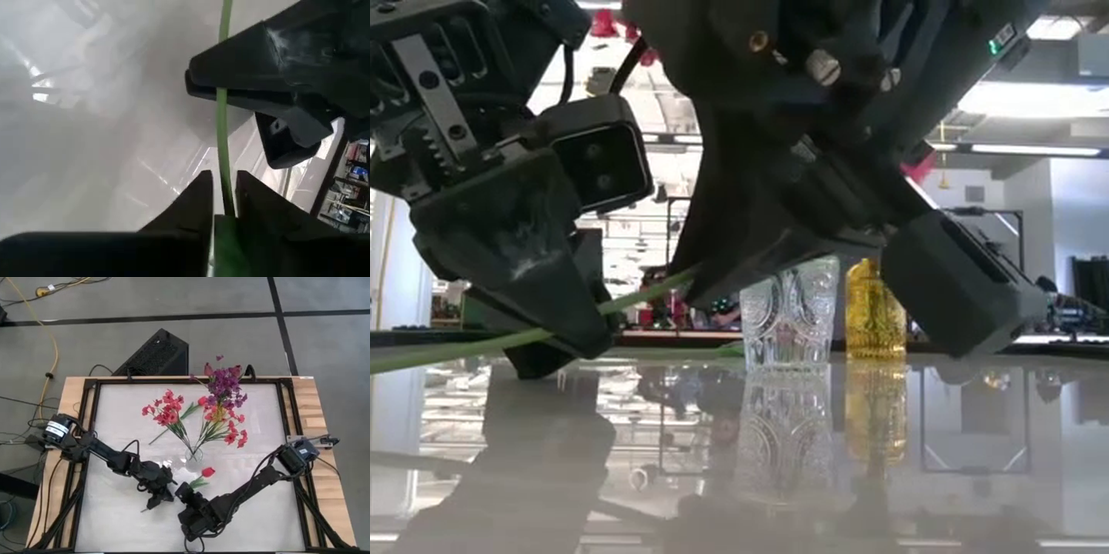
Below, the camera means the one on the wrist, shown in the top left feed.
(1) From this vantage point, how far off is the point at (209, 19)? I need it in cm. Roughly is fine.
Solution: 14 cm
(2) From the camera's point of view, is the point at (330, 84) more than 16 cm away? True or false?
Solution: False
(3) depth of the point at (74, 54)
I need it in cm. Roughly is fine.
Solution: 9 cm
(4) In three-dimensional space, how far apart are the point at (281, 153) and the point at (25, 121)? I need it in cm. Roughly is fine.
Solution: 16 cm
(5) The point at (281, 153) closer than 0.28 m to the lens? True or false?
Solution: True
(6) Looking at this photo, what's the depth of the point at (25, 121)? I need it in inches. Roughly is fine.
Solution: 3 in
